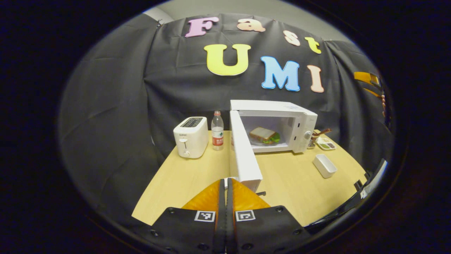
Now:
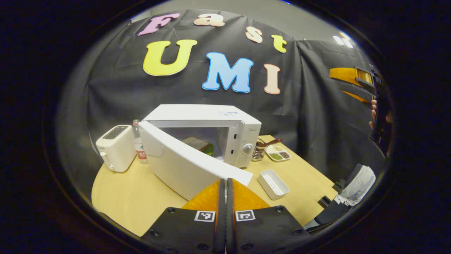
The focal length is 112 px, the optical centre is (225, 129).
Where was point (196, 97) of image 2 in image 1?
[257, 95]
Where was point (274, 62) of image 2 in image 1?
[315, 63]
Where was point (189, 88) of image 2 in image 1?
[250, 87]
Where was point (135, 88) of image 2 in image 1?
[202, 85]
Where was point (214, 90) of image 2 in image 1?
[271, 88]
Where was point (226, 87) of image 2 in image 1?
[280, 86]
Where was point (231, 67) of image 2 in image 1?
[282, 69]
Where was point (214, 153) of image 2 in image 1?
[279, 140]
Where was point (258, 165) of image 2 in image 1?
[311, 152]
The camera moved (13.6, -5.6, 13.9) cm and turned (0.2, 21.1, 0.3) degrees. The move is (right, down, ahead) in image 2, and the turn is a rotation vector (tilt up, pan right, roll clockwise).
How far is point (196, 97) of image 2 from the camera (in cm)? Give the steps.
Match in image 1: (257, 95)
Lens distortion: too large to triangulate
Estimated depth ≈ 68.2 cm
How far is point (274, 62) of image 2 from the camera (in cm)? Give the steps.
Match in image 1: (315, 63)
Lens distortion: too large to triangulate
Estimated depth ≈ 77.5 cm
